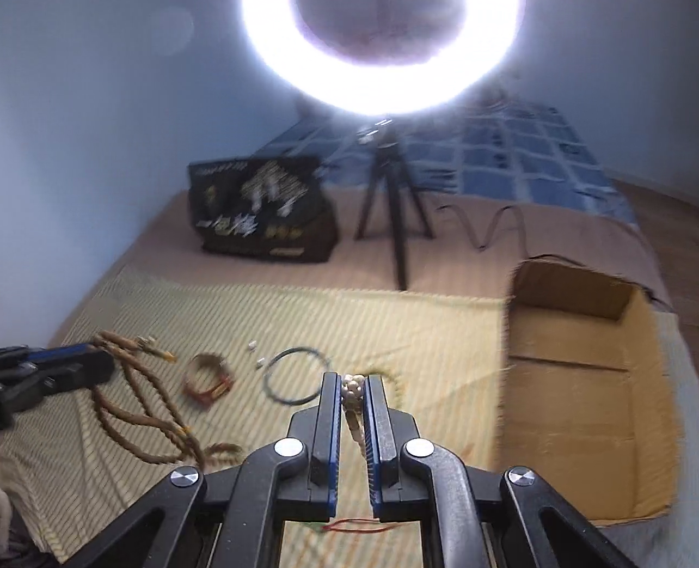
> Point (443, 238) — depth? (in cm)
Approximately 48.5cm
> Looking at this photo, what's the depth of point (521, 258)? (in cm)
Approximately 42.8cm
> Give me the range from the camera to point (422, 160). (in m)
Approximately 0.730m
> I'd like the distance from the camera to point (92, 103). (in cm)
Approximately 42.6cm
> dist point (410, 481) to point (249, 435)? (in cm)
Approximately 26.8cm
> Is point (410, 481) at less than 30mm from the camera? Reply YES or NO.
NO
